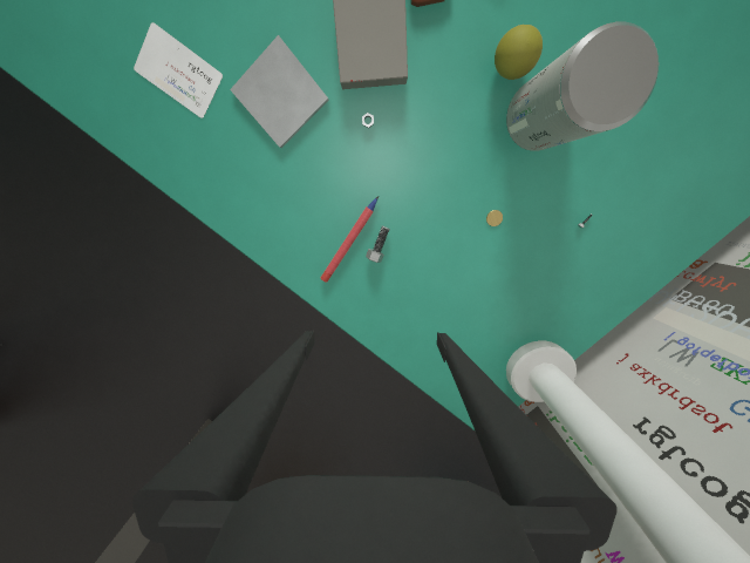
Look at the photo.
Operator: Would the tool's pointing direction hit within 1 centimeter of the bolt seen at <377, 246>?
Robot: no
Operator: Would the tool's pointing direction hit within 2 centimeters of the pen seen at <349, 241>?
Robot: no
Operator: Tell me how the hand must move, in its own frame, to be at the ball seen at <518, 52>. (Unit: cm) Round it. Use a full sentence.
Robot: Getting the fingertips onto the ball seen at <518, 52> requires moving 14 centimeters to the right, 22 centimeters up and 17 centimeters forward.
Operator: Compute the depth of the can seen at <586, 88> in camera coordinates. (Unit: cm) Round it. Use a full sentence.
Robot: The distance from the camera to the can seen at <586, 88> is 22 centimeters.
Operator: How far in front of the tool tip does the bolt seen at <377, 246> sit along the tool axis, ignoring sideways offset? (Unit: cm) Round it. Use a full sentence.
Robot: The approach-axis offset between the TCP and the bolt seen at <377, 246> is 20 centimeters.
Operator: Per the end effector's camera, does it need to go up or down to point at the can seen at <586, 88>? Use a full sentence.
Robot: In the wrist camera frame, the gripper points at the can seen at <586, 88> by going up.
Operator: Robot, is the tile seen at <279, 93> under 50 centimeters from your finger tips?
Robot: yes
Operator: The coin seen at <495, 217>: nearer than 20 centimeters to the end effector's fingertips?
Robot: no
